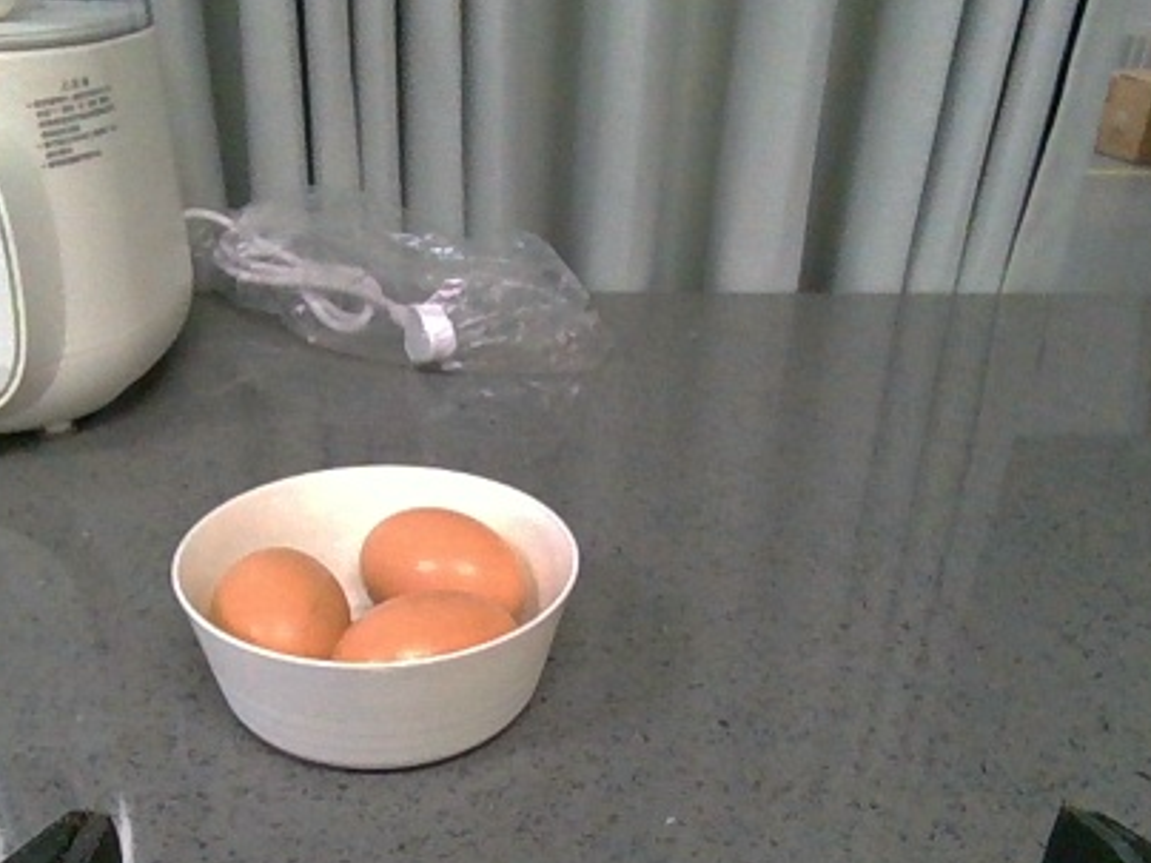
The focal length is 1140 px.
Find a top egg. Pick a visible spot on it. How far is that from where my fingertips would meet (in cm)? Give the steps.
Where the fingertips would meet: at (556, 844), depth ≈ 10.0 cm
Top egg: at (423, 548), depth ≈ 35.3 cm
Ahead = object depth - fingertip depth = 35.3 - 10.0 = 25.3 cm
Right of the fingertips ≈ -2.2 cm
Down from the fingertips ≈ -3.5 cm
Total distance = sqrt(ahead^2 + right^2 + down^2) = sqrt(25.3^2 + (-2.2)^2 + (-3.5)^2) = 25.6 cm
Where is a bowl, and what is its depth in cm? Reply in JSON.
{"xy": [397, 716], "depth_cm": 29.9}
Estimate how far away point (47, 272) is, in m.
0.461
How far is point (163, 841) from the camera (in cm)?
29.7
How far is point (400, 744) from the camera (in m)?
0.309
